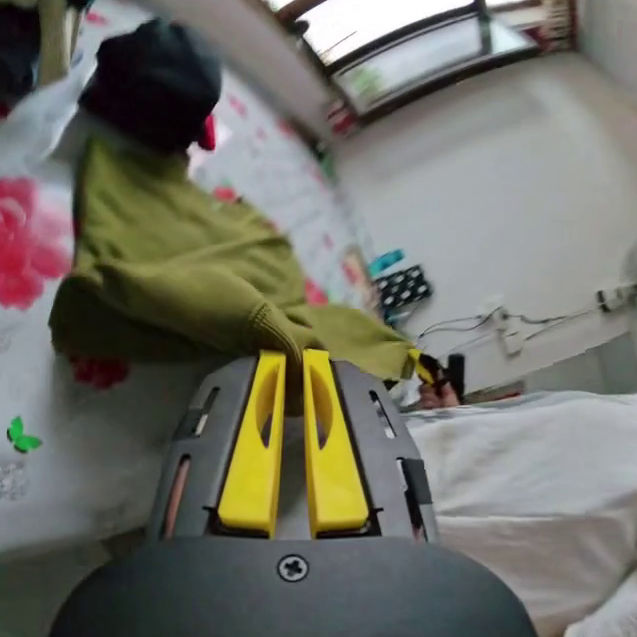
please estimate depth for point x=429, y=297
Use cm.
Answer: about 170.4 centimetres
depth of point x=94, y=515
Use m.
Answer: about 0.185 metres
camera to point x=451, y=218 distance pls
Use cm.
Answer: about 164.2 centimetres
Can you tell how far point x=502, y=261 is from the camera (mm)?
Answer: about 1481 millimetres
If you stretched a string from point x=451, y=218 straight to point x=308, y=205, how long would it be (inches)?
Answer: about 38.1 inches
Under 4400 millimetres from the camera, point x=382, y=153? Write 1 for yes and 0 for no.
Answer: 1
